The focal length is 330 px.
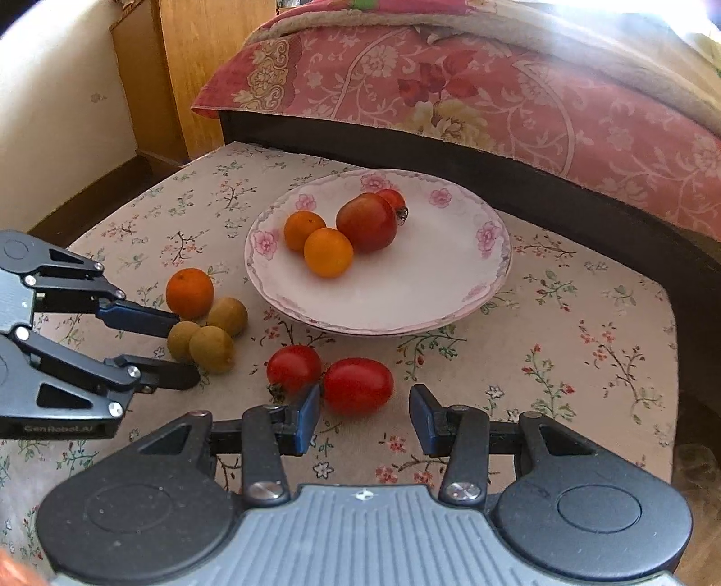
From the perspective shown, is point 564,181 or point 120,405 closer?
point 120,405

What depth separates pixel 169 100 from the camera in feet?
1.99

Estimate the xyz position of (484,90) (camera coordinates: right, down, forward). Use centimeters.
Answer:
(10.8, -19.7, 23.6)

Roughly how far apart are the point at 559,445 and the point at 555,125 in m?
0.26

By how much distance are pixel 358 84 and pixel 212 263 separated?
23.9 cm

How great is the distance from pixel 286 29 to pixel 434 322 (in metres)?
0.42

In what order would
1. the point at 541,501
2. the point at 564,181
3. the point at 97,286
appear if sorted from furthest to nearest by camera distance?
the point at 564,181 → the point at 97,286 → the point at 541,501

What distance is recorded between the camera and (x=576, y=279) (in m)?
0.23

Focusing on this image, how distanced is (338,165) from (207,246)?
0.577 ft

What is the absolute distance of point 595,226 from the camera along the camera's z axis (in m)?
0.24

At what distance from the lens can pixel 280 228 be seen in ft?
0.81

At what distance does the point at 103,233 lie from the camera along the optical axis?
0.994ft

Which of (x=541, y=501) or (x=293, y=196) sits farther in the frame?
(x=293, y=196)

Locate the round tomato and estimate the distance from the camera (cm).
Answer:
(357, 386), 13.9 cm

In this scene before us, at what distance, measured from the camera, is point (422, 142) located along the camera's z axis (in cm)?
29.5

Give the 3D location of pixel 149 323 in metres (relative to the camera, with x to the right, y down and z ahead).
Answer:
(-0.131, 0.006, 0.178)

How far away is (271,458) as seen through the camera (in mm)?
69

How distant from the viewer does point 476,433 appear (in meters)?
0.08
